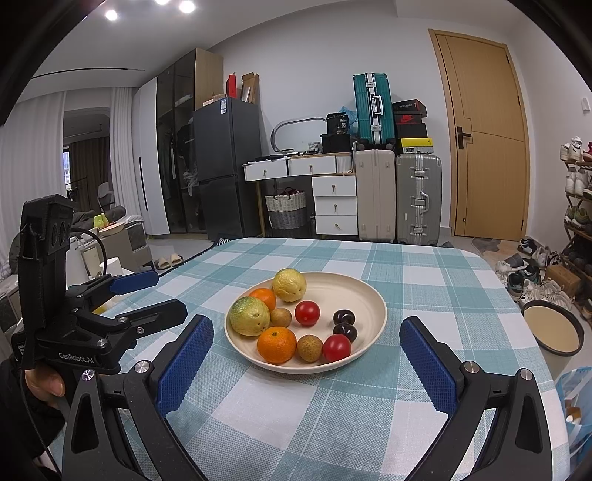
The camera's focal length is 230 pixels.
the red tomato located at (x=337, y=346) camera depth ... 19.3 centimeters
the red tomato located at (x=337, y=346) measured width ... 2.6 centimeters
